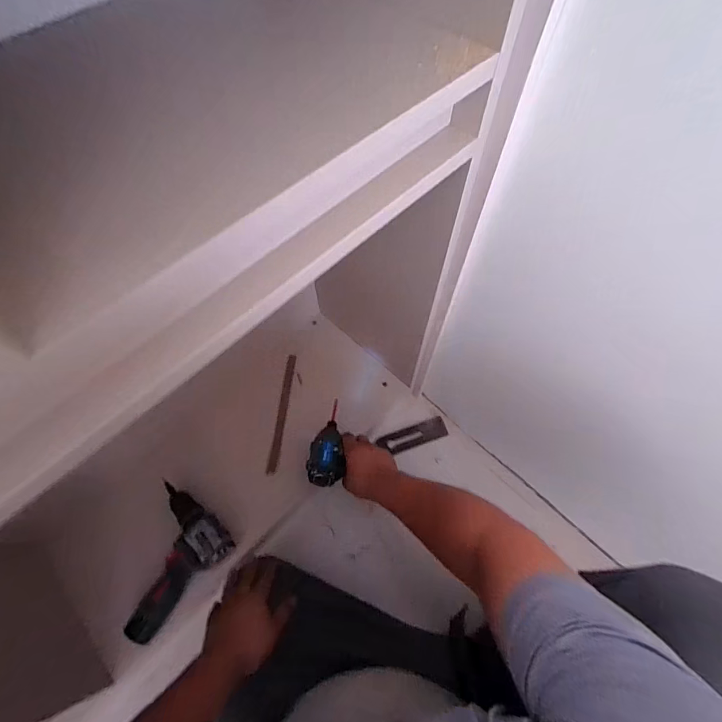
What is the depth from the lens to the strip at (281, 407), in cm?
84.0
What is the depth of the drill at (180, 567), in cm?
69.3
